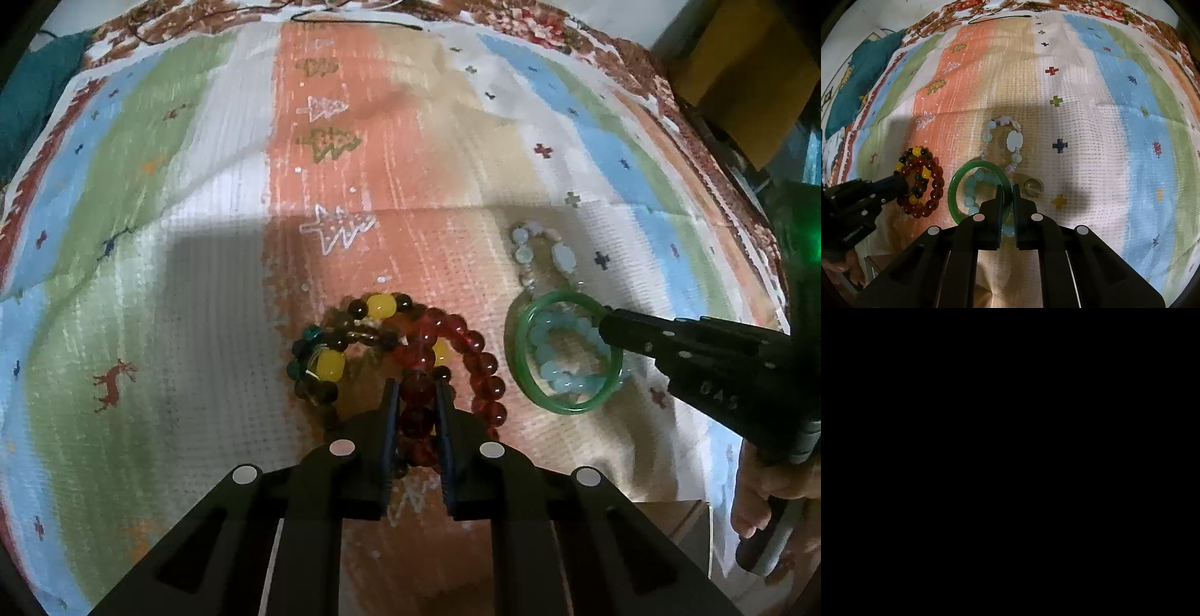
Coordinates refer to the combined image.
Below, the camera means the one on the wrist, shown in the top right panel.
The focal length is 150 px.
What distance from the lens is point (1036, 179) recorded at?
0.140 metres

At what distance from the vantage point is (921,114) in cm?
20.2

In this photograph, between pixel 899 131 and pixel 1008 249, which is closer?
pixel 1008 249

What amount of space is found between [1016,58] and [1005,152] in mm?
167

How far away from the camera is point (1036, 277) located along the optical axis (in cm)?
10.1

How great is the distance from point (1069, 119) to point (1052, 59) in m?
0.119

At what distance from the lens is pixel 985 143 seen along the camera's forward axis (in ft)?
0.533

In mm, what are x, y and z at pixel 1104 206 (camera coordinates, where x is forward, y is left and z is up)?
(116, -93, -51)

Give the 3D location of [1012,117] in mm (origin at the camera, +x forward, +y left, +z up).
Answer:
(168, -2, 43)

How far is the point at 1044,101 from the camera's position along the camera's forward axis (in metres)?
0.167

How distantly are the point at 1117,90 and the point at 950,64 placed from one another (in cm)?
30.6

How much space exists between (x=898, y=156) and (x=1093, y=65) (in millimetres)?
343

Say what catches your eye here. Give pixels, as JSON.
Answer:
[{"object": "red bead bracelet", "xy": [937, 187]}]

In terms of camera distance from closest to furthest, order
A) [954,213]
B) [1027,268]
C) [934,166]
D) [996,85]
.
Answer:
[1027,268], [954,213], [934,166], [996,85]

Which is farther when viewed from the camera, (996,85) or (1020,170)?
(996,85)

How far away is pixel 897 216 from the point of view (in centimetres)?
14.7

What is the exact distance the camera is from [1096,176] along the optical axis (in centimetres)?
12.7

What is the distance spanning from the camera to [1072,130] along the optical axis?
0.482ft
